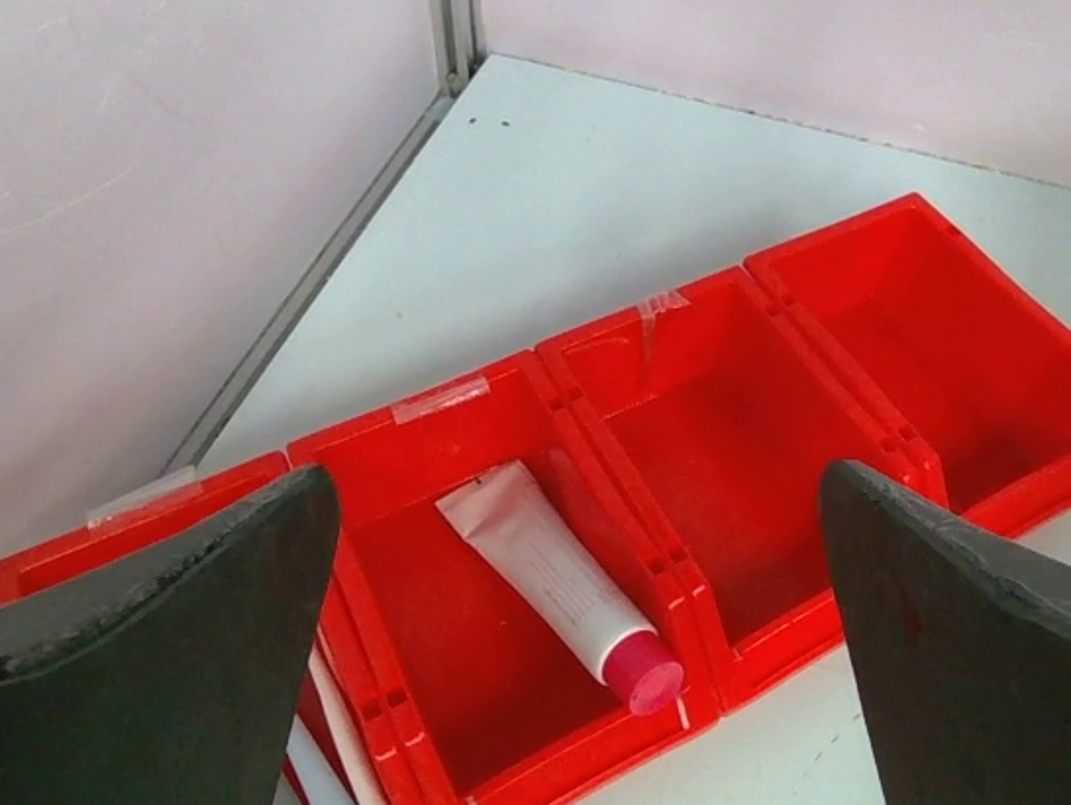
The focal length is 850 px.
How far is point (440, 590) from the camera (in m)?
0.41
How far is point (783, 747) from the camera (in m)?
0.37
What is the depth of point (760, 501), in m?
0.44
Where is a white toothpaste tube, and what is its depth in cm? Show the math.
Location: (560, 584)
Edges: (539, 615), (600, 566)
Size in pixels = sqrt((600 - 539)^2 + (615 - 566)^2) = 78 px
Physical size ≈ 3.3 cm
Distance from the camera = focal length * physical size / size in pixels = 850 * 3.3 / 78 = 36.0 cm
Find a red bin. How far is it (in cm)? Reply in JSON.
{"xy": [922, 328], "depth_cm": 48.8}
